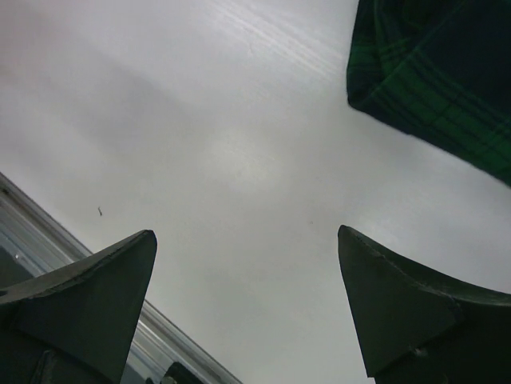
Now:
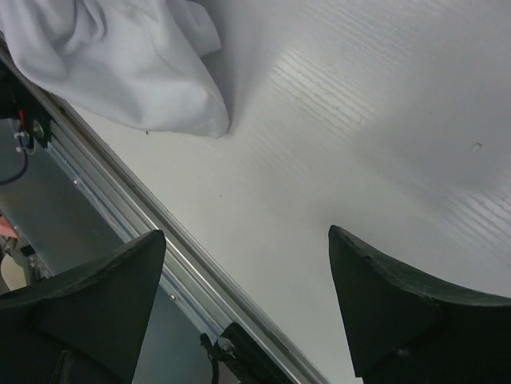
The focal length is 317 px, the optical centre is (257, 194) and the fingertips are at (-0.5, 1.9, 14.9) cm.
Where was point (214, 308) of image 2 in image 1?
[157, 353]
